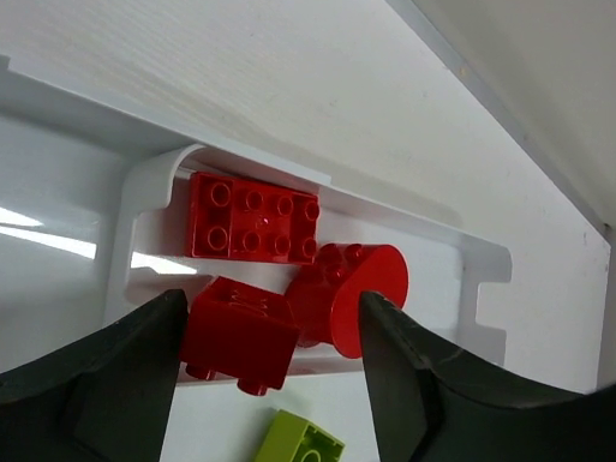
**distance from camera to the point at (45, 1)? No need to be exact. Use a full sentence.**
Looking through the camera, the point at (45, 1) is about 16 cm away.

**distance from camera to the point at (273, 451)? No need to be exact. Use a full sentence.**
Looking through the camera, the point at (273, 451) is about 20 cm away.

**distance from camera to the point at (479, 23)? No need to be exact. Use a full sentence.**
Looking through the camera, the point at (479, 23) is about 33 cm away.

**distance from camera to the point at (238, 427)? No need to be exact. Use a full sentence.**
Looking through the camera, the point at (238, 427) is about 20 cm away.

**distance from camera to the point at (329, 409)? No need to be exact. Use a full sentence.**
Looking through the camera, the point at (329, 409) is about 25 cm away.

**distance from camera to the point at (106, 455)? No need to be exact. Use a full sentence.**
Looking through the camera, the point at (106, 455) is about 8 cm away.

